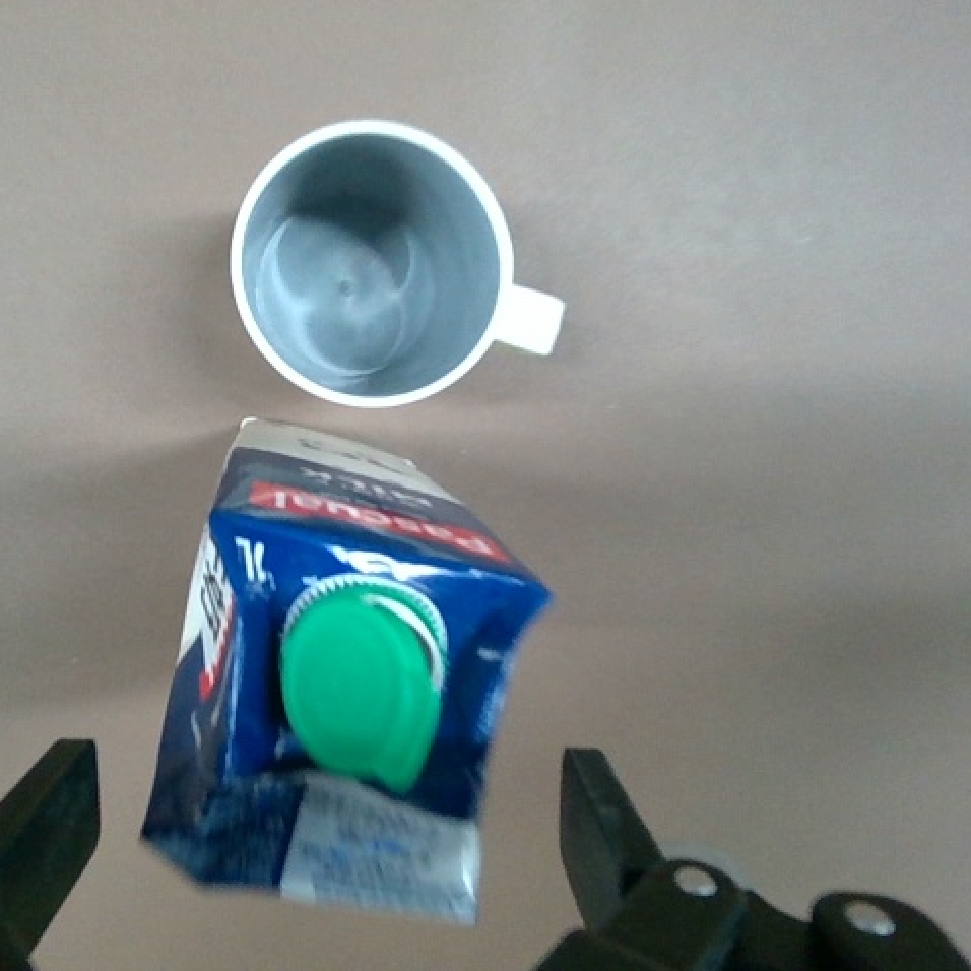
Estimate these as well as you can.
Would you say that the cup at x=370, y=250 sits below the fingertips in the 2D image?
no
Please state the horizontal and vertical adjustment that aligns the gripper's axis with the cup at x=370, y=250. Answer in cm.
0.6 cm right; 14.5 cm up
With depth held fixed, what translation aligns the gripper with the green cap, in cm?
0.7 cm right; 3.6 cm up
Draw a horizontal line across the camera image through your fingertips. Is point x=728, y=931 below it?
yes
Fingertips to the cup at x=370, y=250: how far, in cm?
around 21.9 cm
